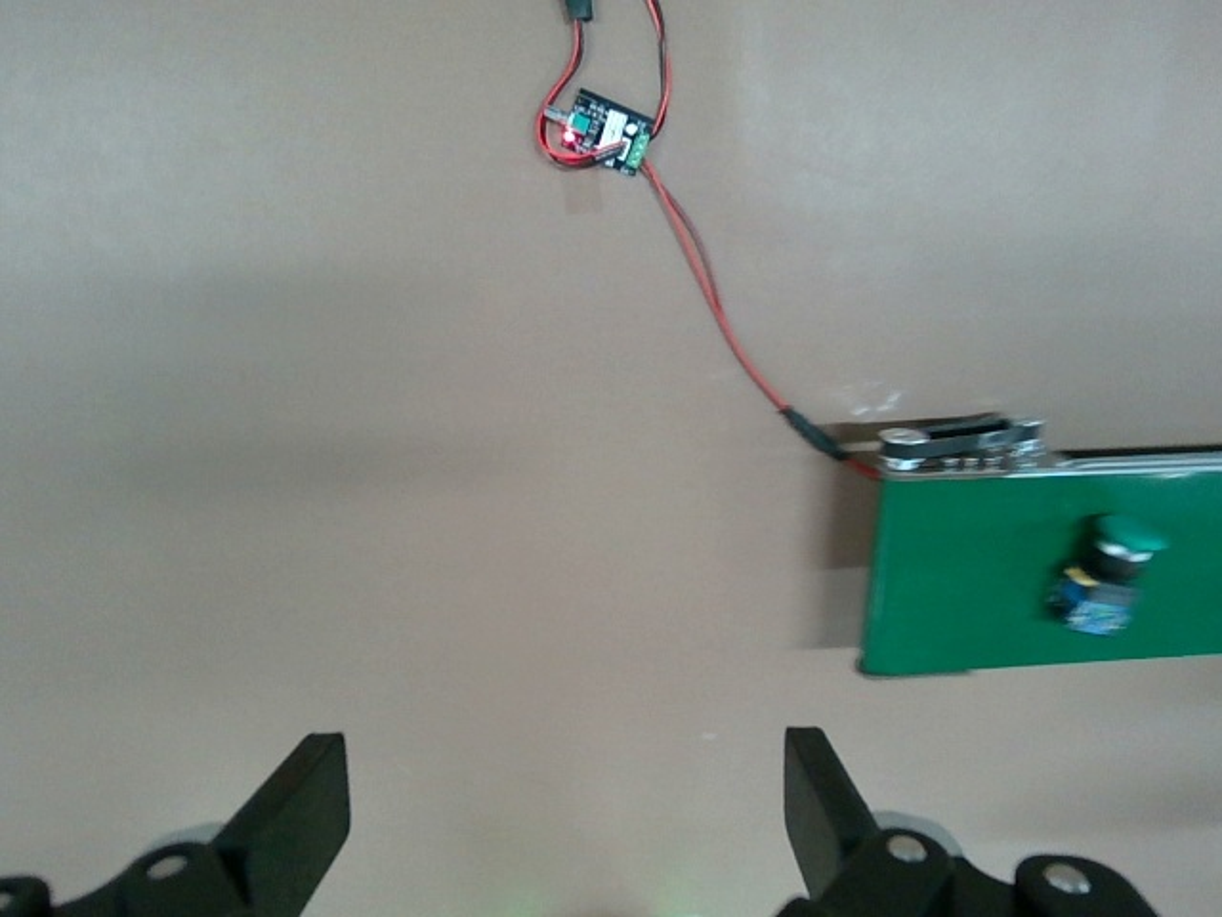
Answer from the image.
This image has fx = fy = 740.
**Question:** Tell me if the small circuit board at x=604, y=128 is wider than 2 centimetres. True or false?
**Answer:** True.

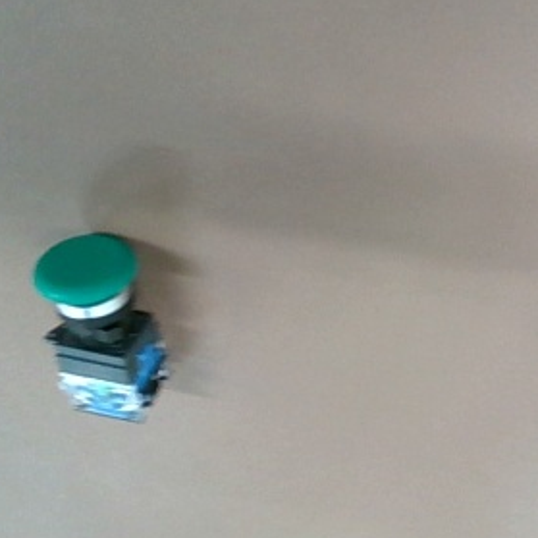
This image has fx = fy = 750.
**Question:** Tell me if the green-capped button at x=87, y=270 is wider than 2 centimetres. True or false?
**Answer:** True.

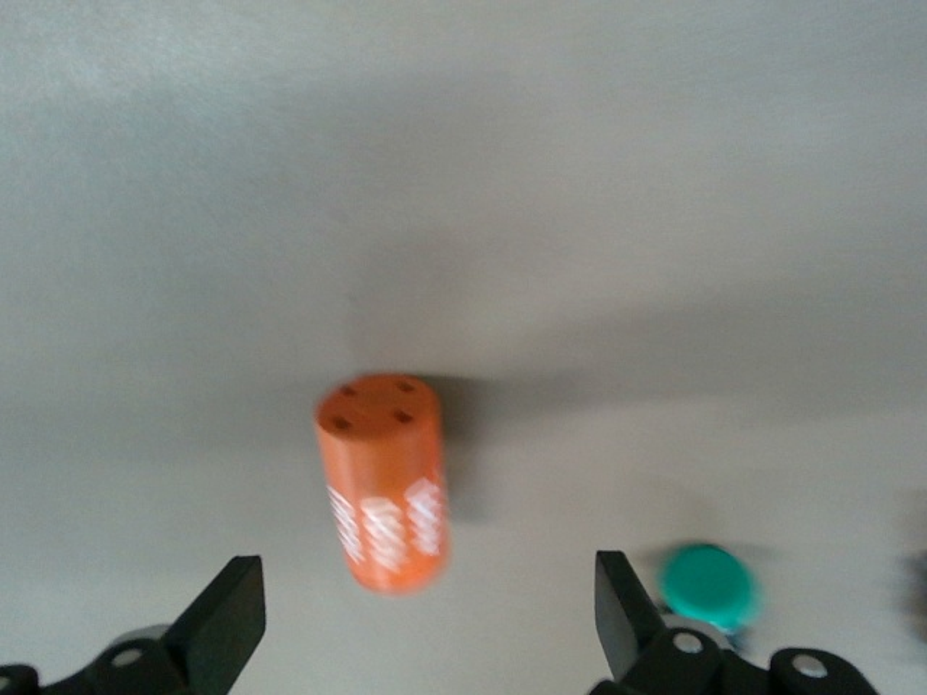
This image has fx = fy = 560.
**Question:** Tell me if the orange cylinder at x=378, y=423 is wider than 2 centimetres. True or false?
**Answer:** True.

